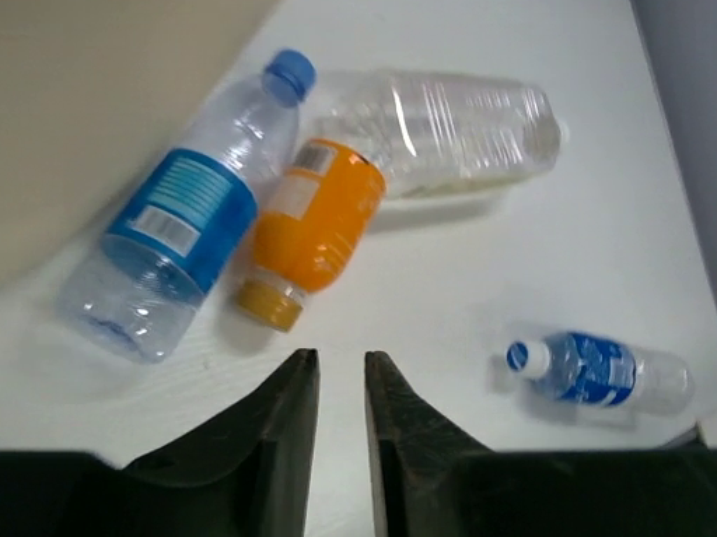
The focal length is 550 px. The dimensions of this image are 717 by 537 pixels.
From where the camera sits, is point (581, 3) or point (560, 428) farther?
point (581, 3)

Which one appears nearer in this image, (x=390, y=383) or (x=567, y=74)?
(x=390, y=383)

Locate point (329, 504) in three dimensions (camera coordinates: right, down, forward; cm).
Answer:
(-1.9, 15.7, 35.6)

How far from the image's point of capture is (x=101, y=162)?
32.1cm

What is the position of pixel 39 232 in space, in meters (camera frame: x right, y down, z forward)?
(-0.173, -0.019, 0.297)

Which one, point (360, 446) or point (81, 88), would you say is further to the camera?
point (360, 446)

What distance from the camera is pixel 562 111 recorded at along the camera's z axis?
0.600 m

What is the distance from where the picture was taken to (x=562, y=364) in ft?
1.466

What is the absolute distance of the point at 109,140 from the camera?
12.89 inches

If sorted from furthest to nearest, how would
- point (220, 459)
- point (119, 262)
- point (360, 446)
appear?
point (360, 446) → point (119, 262) → point (220, 459)

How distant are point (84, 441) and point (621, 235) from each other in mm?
565

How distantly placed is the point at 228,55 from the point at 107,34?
79 millimetres

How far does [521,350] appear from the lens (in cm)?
44.0

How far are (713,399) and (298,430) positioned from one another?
71.7cm

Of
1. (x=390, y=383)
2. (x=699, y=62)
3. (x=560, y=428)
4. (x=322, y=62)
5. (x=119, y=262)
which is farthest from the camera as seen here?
(x=699, y=62)

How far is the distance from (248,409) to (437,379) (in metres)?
0.345

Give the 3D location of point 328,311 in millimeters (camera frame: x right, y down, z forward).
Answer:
(-21, 30, 387)

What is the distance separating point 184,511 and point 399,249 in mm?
395

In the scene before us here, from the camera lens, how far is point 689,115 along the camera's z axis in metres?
0.772

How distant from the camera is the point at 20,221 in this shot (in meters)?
0.292

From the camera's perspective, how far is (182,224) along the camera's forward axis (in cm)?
28.0

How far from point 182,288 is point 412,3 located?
0.359 m

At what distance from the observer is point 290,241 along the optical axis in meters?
0.323
